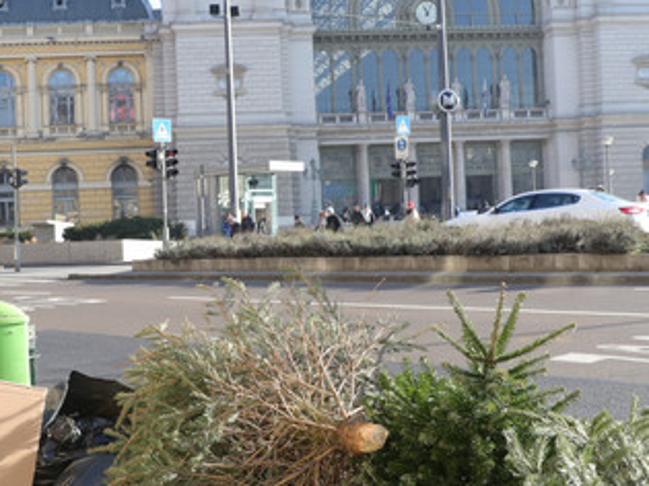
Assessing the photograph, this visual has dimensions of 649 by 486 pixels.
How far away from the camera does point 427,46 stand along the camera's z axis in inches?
2512

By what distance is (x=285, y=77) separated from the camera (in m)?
60.2

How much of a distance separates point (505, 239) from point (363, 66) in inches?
1676

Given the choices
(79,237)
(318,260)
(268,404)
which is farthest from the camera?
(79,237)

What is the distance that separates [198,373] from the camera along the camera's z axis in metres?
3.93

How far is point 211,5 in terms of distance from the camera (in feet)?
190

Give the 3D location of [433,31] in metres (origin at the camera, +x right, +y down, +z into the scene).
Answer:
(6.27, -12.33, 62.93)

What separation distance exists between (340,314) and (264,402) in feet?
2.58

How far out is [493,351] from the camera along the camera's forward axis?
348 centimetres

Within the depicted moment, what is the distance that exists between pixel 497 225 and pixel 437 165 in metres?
40.2

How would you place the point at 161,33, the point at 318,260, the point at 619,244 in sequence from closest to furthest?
1. the point at 619,244
2. the point at 318,260
3. the point at 161,33

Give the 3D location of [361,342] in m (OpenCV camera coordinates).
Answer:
(0.14, 0.38, 4.07)

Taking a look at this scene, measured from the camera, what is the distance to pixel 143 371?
13.5 ft

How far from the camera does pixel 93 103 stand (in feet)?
207

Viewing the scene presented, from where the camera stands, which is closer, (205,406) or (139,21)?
(205,406)

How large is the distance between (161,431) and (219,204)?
1781 inches

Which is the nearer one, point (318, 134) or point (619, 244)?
point (619, 244)

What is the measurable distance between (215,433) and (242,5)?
5670 centimetres

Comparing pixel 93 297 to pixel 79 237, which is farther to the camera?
pixel 79 237

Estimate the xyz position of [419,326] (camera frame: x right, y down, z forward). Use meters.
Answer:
(1.14, 1.02, 13.10)

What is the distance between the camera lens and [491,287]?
63.4 feet

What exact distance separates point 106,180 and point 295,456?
6104 cm

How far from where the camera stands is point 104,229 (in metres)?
45.1
